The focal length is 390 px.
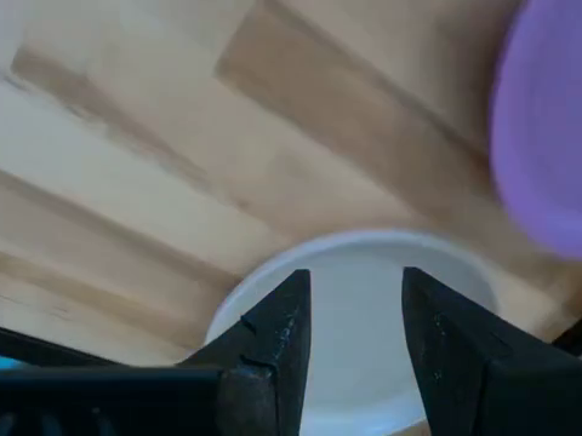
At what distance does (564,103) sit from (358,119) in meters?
0.11

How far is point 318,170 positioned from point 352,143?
0.02 meters

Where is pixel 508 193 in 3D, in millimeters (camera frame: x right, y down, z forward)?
(108, -12, 187)

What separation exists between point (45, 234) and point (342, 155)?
5.98 inches

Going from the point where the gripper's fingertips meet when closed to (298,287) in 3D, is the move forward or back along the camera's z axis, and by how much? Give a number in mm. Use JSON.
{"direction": "back", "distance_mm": 17}

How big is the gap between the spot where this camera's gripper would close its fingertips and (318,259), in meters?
0.12

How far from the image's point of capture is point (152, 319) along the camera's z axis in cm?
23.7

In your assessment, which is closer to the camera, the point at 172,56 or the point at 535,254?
the point at 172,56

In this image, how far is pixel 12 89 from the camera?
0.17 meters

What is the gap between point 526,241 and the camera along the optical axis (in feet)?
0.77

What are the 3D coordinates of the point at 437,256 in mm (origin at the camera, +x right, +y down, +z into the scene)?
(86, 23, 226)

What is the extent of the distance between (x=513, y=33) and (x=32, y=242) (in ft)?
0.79

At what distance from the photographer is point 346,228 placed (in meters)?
0.22

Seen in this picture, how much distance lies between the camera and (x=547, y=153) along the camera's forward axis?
196mm

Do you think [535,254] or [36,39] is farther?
[535,254]

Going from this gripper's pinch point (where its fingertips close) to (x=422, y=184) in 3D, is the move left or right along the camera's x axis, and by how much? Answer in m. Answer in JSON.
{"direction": "right", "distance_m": 0.052}

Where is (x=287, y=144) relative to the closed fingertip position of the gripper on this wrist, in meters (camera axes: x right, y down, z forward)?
(-0.020, -0.054, 0.081)

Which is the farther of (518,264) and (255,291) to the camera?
(518,264)

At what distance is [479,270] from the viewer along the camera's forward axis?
0.22 meters

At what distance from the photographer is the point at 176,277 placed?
223mm

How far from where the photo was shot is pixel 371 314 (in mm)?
253

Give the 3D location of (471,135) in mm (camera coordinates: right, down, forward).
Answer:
(92, -43, 195)

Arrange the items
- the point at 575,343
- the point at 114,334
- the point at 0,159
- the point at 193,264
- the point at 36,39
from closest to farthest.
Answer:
the point at 36,39, the point at 0,159, the point at 193,264, the point at 114,334, the point at 575,343

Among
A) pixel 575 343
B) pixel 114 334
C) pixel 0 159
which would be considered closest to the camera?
pixel 0 159

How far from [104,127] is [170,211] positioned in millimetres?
48

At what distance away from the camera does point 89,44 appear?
0.16 metres

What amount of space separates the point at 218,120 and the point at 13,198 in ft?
0.34
